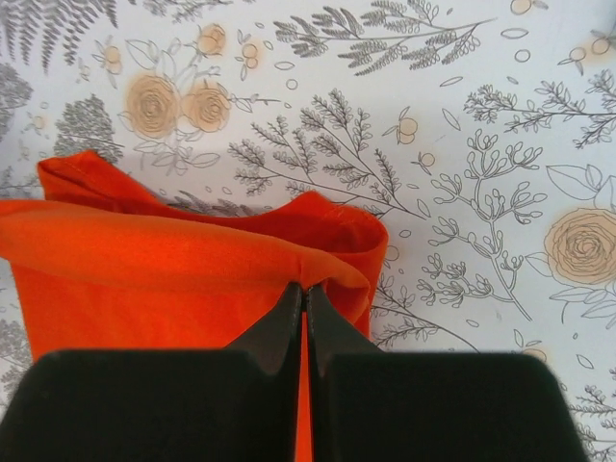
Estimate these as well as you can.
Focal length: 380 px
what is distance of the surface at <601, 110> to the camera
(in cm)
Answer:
17.4 cm or so.
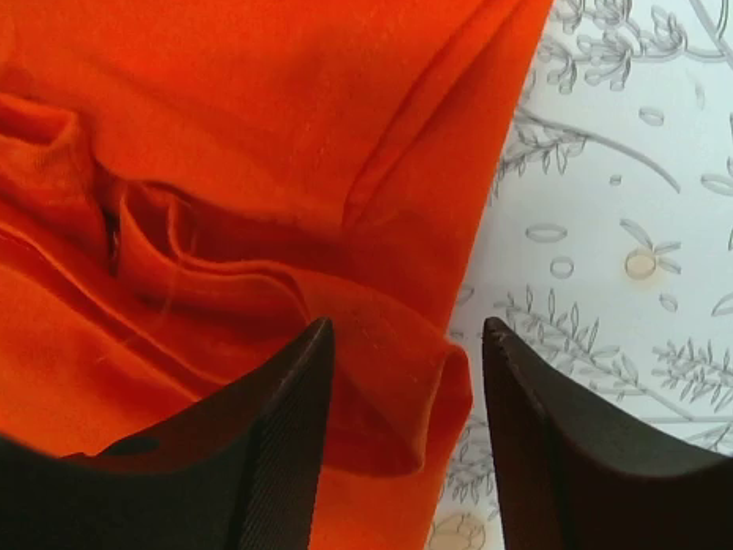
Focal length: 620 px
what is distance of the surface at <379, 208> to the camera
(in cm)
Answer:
16.5 cm or so.
